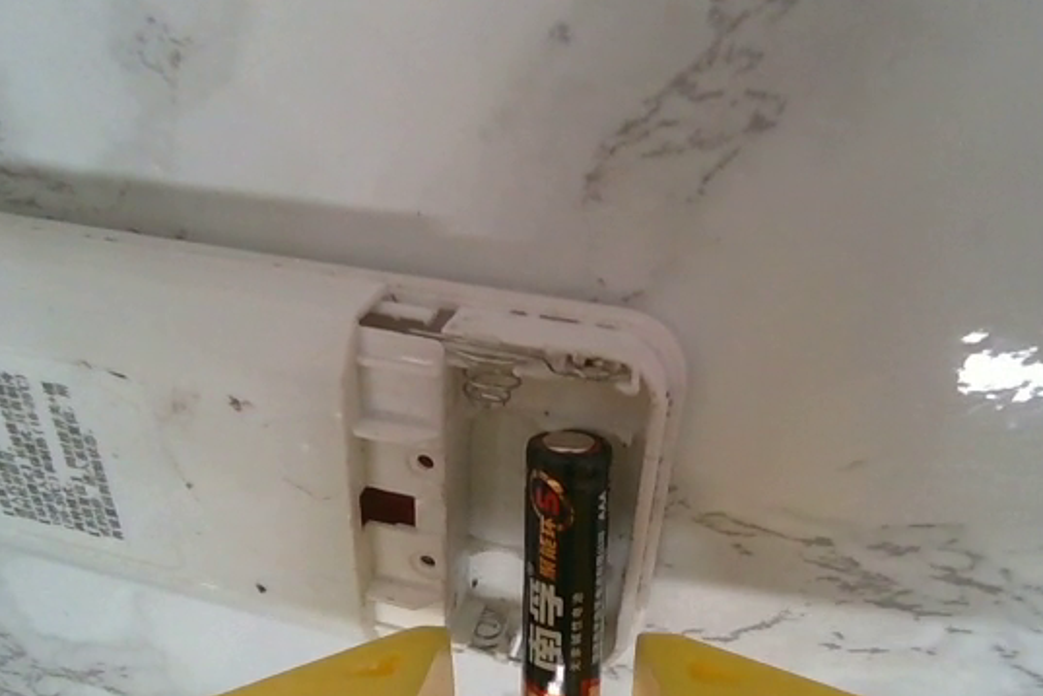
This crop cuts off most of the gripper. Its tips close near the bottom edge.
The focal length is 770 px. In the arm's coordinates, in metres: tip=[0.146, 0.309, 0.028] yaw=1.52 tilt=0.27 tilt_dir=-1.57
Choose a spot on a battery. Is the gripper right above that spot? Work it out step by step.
Battery: at (566, 582)
Where the gripper would land: (548, 657)
Error right in the picture ≈ 0.002 m
Error up in the picture ≈ 0.011 m
Picture right, in the arm's axes = (cos(yaw), sin(yaw)) = (cos(1.52), sin(1.52)) = (0.051, 0.999)
Picture up, in the arm's axes = (-sin(yaw), cos(yaw)) = (-0.999, 0.051)
Move = error right × picture right + error up × picture up = 0.002 × (0.051, 0.999) + 0.011 × (-0.999, 0.051) = (-0.011, 0.003) m
New position = tip + move = (0.146, 0.309) + (-0.011, 0.003) = (0.135, 0.312) m
Length of the move = √((-0.011)² + 0.003²) = 0.011 m
Lined up (within 0.02 m)? 0.011 < 0.02, so yes
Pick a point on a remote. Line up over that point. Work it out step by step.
Remote: at (152, 426)
Where the gripper would land: (548, 657)
Error right in the picture ≈ -0.049 m
Error up in the picture ≈ 0.027 m
Picture right, in the arm's axes = (cos(yaw), sin(yaw)) = (cos(1.52), sin(1.52)) = (0.051, 0.999)
Picture up, in the arm's axes = (-sin(yaw), cos(yaw)) = (-0.999, 0.051)
Move = error right × picture right + error up × picture up = -0.049 × (0.051, 0.999) + 0.027 × (-0.999, 0.051) = (-0.029, -0.048) m
New position = tip + move = (0.146, 0.309) + (-0.029, -0.048) = (0.117, 0.261) m
Length of the move = √((-0.029)² + (-0.048)²) = 0.056 m
Lined up already (within 0.02 m)? 0.056 ≥ 0.02, so no
